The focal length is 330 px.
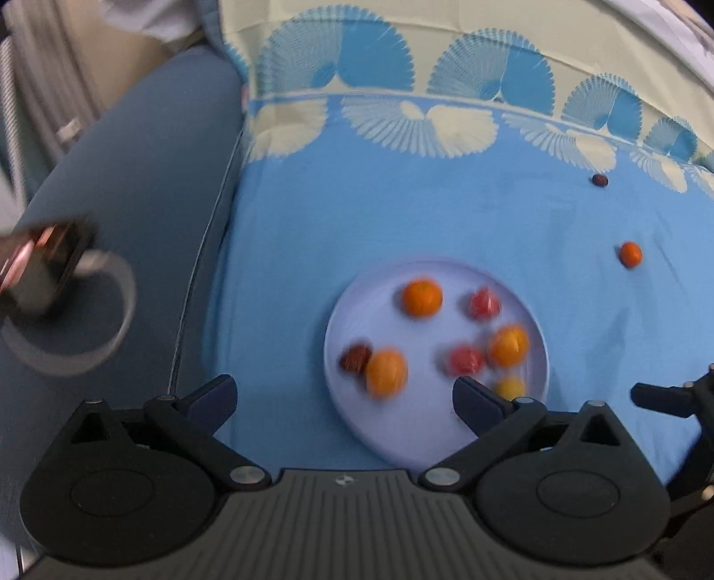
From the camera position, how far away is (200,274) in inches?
11.99

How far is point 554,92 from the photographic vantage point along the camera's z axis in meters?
0.473

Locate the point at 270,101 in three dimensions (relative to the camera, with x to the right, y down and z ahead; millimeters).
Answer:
(-129, -325, 473)

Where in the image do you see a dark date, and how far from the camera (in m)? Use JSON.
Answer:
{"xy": [599, 180], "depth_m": 0.412}

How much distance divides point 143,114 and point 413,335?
381 mm

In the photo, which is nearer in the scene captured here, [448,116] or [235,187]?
[235,187]

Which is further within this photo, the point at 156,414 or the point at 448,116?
the point at 448,116

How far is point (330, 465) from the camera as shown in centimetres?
23.6

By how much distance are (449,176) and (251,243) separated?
0.922 feet

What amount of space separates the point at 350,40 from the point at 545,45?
373 mm

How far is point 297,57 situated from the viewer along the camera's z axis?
1.413 feet

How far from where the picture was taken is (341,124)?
0.495m

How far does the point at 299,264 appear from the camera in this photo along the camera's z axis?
13.62 inches

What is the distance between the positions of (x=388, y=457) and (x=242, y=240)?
0.881 ft

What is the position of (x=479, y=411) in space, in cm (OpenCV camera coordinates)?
(4.9, 4.2, 11.0)

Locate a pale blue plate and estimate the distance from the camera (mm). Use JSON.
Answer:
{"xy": [424, 428], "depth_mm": 248}

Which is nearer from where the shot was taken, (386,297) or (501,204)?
(386,297)

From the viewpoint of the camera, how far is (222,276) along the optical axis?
1.091ft

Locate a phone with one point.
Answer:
(40, 263)

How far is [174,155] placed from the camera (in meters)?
0.276
